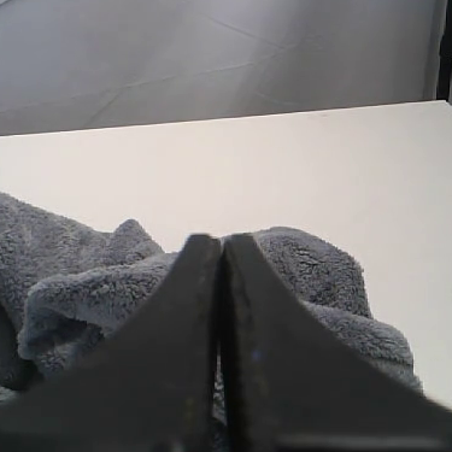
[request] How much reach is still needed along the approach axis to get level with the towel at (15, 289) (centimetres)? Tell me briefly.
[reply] About 10.0 cm, forward only.
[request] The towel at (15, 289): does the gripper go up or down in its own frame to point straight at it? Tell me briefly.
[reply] Move the gripper down.
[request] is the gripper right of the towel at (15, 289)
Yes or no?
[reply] yes
